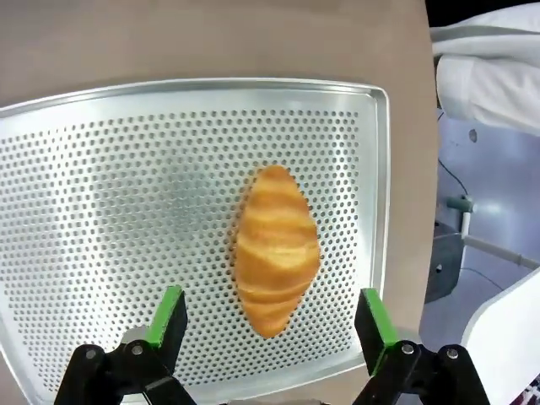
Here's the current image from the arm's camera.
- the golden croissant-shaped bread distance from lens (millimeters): 217
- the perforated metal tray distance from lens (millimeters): 220
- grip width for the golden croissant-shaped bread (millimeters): 63
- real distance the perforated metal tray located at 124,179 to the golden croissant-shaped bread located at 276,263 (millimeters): 134
